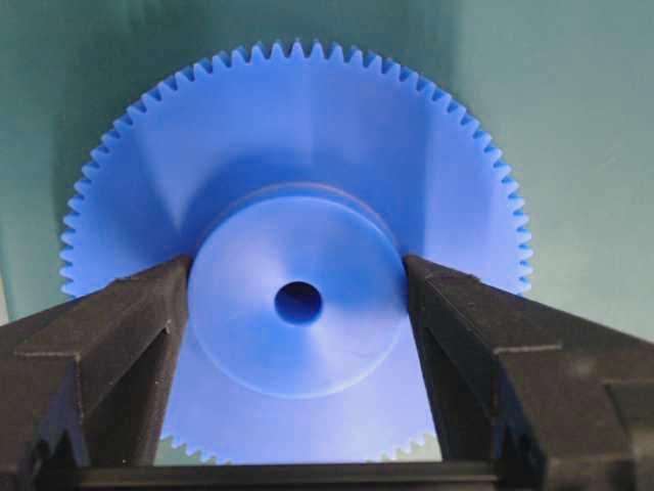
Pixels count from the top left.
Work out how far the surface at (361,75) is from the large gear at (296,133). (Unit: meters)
About 0.020 m
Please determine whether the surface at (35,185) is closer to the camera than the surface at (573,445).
Nope
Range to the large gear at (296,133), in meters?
About 0.154 m
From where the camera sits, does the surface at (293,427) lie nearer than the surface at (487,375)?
Nope
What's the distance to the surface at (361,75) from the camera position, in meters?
About 0.151 m
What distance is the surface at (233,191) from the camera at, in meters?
About 0.157 m
